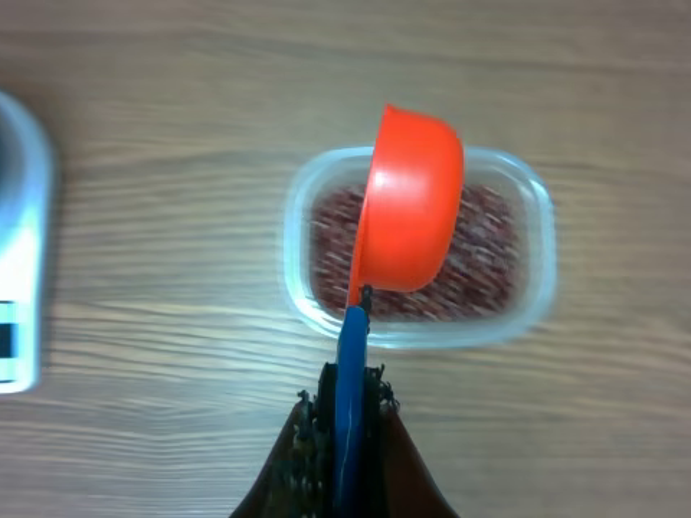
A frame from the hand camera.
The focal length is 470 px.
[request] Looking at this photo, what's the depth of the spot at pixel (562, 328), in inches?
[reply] Around 13.4 inches.
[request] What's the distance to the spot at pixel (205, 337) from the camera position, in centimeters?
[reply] Around 34.0 centimeters.
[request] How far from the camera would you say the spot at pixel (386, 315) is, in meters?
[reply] Around 0.316 meters.
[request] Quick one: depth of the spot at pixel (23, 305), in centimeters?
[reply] Around 32.3 centimeters.
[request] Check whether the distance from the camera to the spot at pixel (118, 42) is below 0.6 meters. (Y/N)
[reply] Y.
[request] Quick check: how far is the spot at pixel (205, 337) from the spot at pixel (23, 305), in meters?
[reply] Around 0.122 meters.
